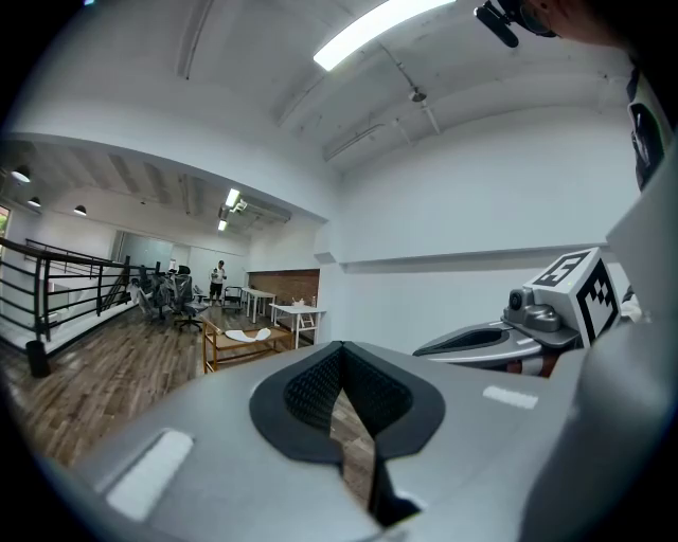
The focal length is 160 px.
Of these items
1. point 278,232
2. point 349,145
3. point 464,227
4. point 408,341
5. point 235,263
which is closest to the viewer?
point 464,227

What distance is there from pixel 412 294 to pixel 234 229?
6.457 m

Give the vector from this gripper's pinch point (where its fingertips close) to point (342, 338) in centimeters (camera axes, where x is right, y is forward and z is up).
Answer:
(1.8, 219.6, -105.1)

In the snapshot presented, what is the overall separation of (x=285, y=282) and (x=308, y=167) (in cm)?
274.2

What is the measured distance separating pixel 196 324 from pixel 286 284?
217.0 cm

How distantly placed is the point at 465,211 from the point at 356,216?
4.628 feet

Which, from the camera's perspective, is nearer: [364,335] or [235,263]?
[364,335]

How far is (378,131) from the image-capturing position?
1.733 meters

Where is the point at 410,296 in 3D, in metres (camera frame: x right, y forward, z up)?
(0.786, 1.708, -0.353)

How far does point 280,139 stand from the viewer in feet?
5.937

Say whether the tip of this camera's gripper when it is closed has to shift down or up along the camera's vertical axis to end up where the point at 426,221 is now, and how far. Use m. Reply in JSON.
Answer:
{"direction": "up", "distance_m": 0.522}

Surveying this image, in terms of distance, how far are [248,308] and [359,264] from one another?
3.890 m

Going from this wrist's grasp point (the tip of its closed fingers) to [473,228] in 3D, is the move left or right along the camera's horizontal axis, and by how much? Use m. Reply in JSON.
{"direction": "right", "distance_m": 1.214}

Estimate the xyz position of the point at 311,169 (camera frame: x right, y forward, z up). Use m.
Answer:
(-0.441, 2.200, 1.463)

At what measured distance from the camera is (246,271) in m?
5.811

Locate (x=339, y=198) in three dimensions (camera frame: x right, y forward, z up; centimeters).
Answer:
(-2.5, 259.4, 114.7)

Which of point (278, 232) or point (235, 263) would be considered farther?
point (235, 263)

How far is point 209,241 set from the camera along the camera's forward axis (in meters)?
4.916

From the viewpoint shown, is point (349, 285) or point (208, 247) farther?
point (208, 247)

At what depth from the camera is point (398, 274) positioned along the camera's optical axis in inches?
73.06

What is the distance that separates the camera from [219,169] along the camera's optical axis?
1.330 metres

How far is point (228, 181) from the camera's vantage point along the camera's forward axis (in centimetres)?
144.9

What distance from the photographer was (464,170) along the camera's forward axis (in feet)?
4.187

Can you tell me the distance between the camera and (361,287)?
7.266 feet

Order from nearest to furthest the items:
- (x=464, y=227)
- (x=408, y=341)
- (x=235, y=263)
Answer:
(x=464, y=227)
(x=408, y=341)
(x=235, y=263)

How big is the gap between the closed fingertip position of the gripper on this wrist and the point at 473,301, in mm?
1717

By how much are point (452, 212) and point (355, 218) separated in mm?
1301
